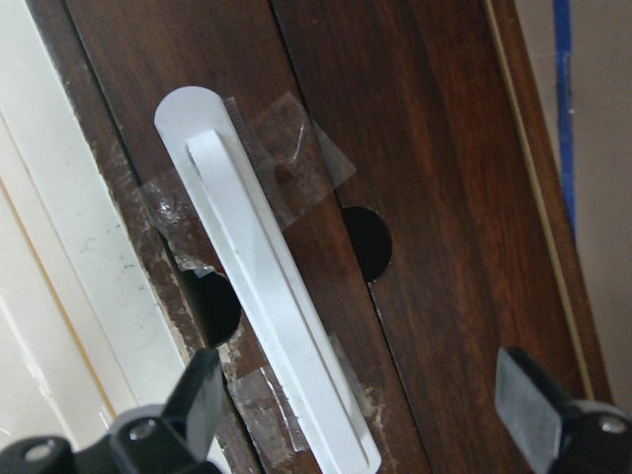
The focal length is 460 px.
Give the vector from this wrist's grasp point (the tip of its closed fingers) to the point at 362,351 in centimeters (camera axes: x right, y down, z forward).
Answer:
(0.8, 1.8, 6.8)

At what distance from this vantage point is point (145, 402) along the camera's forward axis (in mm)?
217

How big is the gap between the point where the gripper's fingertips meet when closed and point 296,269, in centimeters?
5.3

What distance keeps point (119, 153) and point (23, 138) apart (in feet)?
0.132

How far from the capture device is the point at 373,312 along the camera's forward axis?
22.6 cm

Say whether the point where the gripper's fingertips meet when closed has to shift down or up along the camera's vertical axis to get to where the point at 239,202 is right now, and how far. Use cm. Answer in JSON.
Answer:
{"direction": "up", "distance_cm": 5.1}

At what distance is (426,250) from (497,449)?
0.395 feet

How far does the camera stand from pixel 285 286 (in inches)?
7.11

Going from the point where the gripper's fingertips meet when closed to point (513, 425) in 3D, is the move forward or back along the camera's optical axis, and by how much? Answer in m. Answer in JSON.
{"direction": "back", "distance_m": 0.030}

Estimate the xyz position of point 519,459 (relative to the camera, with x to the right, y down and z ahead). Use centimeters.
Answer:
(10.9, 12.4, 25.5)

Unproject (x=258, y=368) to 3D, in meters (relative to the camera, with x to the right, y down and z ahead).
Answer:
(-0.031, 0.063, 0.218)

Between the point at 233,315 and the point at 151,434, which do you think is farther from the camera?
the point at 233,315

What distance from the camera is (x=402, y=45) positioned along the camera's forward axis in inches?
8.41

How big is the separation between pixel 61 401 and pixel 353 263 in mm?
148

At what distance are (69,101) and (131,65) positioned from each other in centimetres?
2.9

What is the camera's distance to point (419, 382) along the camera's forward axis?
236 millimetres

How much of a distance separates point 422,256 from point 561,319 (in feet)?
0.294

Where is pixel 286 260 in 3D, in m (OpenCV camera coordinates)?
(-0.015, 0.010, 0.190)

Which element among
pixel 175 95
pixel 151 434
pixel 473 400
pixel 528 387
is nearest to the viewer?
pixel 151 434

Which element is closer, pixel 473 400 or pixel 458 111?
pixel 458 111

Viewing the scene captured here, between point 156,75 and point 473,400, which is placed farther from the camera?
point 473,400

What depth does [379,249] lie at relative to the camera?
0.224 meters

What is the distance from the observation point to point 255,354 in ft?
0.710

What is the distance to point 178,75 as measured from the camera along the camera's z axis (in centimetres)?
19.4

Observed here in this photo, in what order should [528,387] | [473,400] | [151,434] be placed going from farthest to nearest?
[473,400], [528,387], [151,434]

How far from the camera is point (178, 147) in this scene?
0.635 feet

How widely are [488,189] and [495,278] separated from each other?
47 mm
